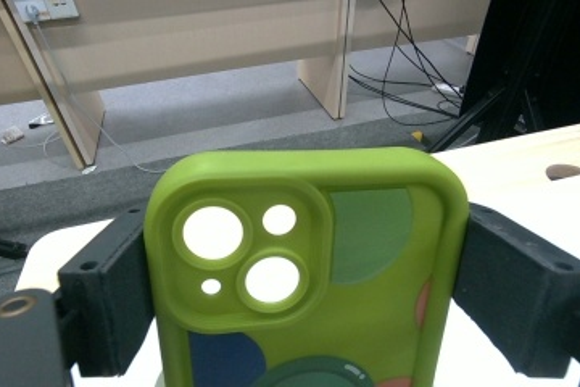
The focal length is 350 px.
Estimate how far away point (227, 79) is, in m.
2.189
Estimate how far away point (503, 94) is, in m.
1.229
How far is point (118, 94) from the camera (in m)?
2.091
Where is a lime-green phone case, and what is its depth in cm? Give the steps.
Position in the image: (305, 239)
Edge pixels: (150, 267), (456, 267)
Apparent size = 456 - 150 = 306 px
True size ≈ 7.3 cm
Depth = focal length * true size / apparent size = 350 * 7.3 / 306 = 8.3 cm
